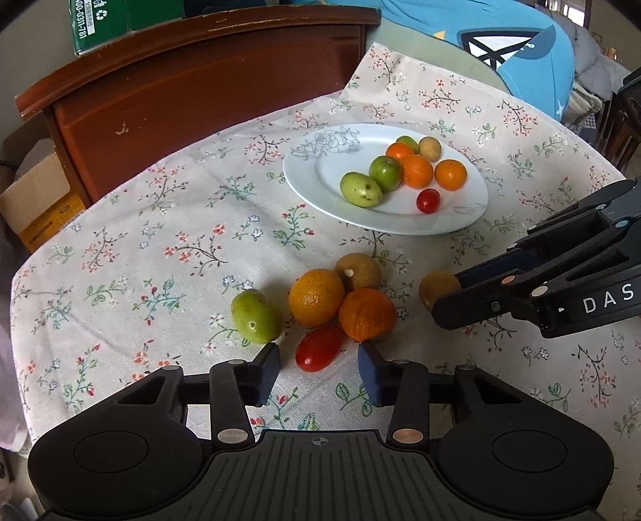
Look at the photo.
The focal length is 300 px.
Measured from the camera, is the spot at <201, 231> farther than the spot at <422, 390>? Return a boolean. true
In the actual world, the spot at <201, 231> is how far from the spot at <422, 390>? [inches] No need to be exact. Around 8 inches, point to point.
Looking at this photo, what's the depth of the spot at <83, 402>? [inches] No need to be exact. I'd estimate 5 inches.
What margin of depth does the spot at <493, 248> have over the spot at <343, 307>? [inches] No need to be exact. Roughly 2 inches farther from the camera.
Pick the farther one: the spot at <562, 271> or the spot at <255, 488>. The spot at <562, 271>, it's more distant.
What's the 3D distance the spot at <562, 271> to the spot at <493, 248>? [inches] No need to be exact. Roughly 6 inches in a straight line.
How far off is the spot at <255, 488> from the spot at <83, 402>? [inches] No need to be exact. That's roughly 7 inches.
